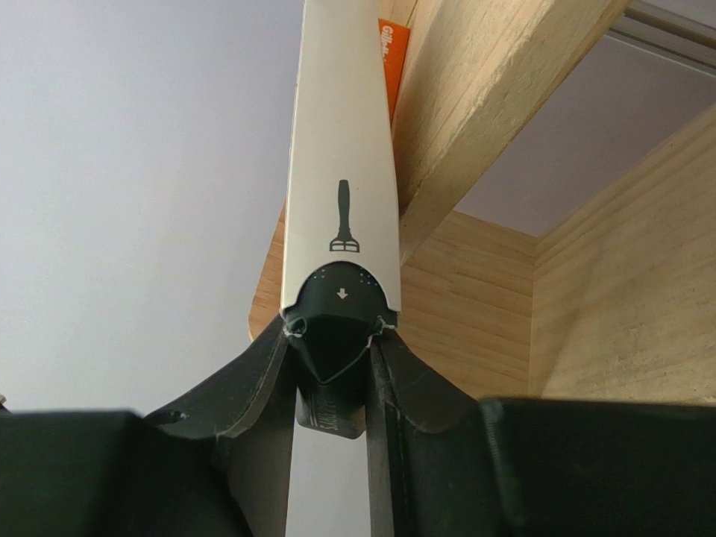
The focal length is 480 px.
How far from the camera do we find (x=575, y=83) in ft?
1.83

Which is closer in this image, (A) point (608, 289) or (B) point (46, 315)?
(A) point (608, 289)

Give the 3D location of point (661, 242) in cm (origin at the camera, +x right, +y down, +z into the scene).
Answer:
(21.2, -1.9, 34.8)

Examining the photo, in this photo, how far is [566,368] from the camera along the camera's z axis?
1.340 ft

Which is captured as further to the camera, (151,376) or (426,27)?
(151,376)

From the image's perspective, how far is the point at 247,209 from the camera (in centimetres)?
55.6

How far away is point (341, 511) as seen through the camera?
64.6cm

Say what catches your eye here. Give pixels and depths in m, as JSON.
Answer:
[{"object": "slim white box", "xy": [341, 146], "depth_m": 0.147}, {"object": "shelf", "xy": [485, 101], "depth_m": 0.121}]

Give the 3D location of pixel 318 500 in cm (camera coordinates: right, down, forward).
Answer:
(-5.3, 30.9, 63.8)

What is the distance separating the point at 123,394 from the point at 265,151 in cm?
35.0

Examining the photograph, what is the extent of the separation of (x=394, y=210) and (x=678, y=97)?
588 millimetres

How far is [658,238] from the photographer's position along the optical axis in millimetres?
354

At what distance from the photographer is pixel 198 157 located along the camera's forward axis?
537mm

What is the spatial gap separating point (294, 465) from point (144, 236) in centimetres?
34.7

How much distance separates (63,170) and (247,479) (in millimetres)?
567

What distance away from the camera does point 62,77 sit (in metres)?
0.50

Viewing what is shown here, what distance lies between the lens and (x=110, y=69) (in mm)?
506

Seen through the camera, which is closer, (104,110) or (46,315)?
(104,110)
